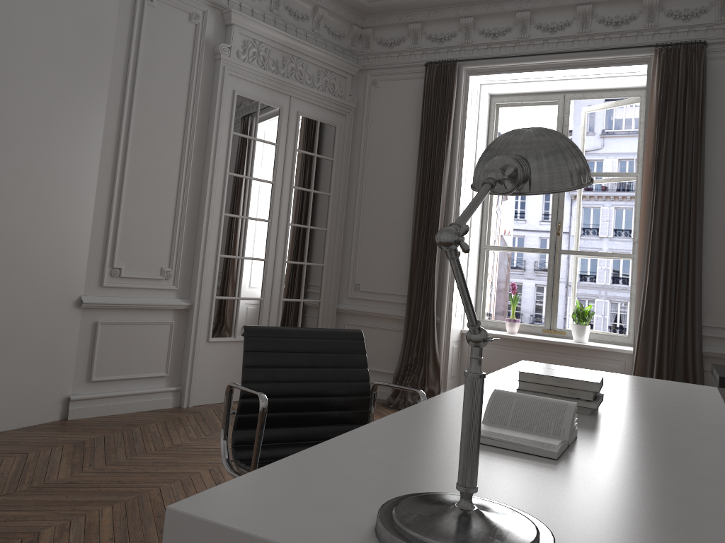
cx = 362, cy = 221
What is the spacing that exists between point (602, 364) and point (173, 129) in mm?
3976

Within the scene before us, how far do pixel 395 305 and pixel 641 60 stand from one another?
2.94 meters

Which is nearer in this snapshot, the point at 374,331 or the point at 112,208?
the point at 112,208

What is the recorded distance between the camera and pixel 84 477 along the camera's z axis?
313cm

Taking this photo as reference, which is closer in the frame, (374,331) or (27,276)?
(27,276)

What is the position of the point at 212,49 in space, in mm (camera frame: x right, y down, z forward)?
(-1193, -1369, 4985)

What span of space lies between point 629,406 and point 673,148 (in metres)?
3.23

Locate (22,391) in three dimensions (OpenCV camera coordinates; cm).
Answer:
(-210, 106, 387)

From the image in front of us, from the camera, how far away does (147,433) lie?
3.98 metres

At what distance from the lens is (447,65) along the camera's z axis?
18.7 feet

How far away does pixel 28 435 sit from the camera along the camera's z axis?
12.3 feet

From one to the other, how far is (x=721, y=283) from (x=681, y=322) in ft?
1.40

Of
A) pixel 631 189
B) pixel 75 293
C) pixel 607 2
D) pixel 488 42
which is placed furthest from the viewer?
pixel 631 189

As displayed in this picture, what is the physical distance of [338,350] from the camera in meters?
2.29

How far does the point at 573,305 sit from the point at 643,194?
1.68m

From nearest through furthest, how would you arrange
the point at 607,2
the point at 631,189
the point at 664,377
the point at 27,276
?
1. the point at 27,276
2. the point at 664,377
3. the point at 607,2
4. the point at 631,189

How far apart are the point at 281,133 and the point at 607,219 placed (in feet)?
16.5

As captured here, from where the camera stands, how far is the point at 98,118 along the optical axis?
429 cm

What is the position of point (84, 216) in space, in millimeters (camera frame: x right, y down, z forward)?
(-1875, -27, 4223)

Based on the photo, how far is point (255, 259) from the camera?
524 cm

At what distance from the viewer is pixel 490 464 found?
4.47 ft

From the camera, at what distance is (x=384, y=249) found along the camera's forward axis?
5.90 m
